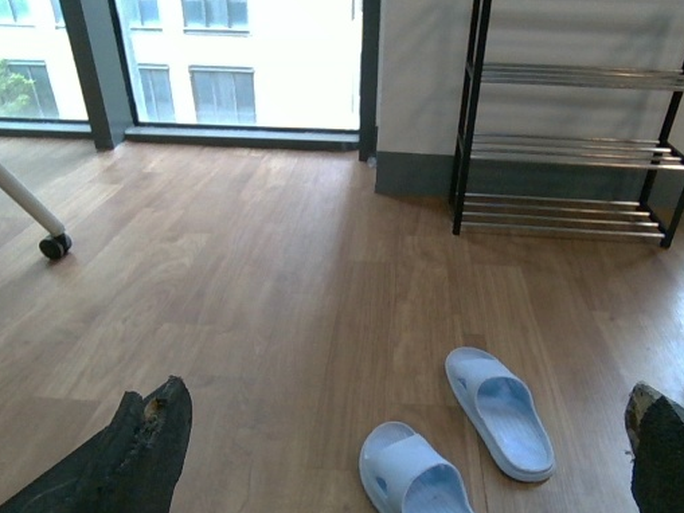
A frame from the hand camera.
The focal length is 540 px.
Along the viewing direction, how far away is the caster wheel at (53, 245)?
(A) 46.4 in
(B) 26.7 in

A

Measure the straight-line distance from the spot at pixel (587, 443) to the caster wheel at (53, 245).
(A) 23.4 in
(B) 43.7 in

B

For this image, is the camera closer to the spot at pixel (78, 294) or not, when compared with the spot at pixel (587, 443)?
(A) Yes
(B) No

B

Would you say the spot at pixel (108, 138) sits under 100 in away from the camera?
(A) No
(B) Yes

B

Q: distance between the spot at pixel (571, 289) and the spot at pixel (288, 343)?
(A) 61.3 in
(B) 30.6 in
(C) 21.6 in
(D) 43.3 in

C

